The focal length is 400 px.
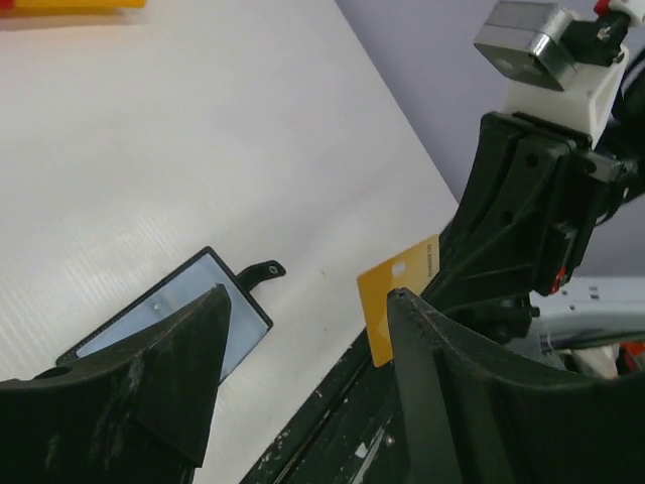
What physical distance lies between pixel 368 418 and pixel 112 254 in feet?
1.037

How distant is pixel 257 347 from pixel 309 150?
26.9 cm

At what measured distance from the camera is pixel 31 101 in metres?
0.320

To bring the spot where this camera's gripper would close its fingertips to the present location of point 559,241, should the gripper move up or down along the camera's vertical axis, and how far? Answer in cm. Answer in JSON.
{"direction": "up", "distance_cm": 2.2}

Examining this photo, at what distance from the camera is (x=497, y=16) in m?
0.195

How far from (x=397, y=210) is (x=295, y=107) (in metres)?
0.217

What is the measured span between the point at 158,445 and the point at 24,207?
0.288 metres

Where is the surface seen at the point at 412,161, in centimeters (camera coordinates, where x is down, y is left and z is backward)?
(-14.9, -15.3, -69.1)

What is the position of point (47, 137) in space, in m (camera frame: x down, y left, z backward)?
(-0.089, 0.227, -0.320)

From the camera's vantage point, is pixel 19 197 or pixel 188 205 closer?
pixel 19 197

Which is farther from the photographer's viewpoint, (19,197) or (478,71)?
(478,71)

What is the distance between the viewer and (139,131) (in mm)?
374

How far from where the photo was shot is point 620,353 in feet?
3.151

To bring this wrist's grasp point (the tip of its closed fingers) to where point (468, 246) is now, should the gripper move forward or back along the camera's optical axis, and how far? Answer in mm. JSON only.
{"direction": "forward", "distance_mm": 80}

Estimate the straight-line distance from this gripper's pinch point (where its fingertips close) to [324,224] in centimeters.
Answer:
35.2

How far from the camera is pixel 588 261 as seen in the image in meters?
0.704

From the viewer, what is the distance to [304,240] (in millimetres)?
467

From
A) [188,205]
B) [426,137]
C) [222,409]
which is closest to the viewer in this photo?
[222,409]

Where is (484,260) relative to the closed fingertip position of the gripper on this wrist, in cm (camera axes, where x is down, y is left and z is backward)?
(-1.1, -10.0, -8.2)

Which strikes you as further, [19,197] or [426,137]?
[426,137]

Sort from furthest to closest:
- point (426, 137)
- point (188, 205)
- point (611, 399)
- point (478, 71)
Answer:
point (426, 137) > point (478, 71) > point (188, 205) > point (611, 399)

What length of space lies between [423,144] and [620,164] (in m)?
0.596

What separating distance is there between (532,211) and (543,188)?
0.055 ft

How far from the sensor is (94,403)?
0.065 metres

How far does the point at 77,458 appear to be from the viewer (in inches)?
2.47

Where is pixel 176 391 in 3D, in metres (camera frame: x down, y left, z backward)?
(0.037, 0.038, -0.100)

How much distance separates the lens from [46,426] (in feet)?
0.178
